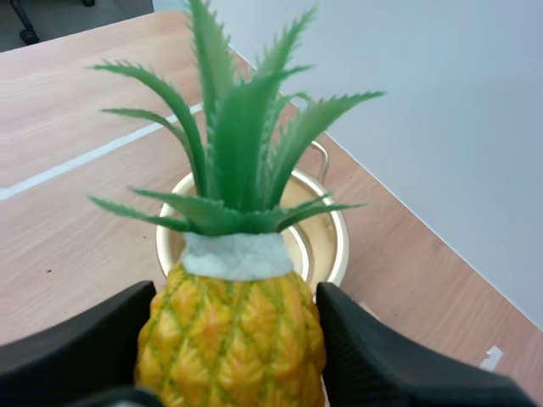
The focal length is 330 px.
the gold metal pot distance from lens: 319 millimetres.
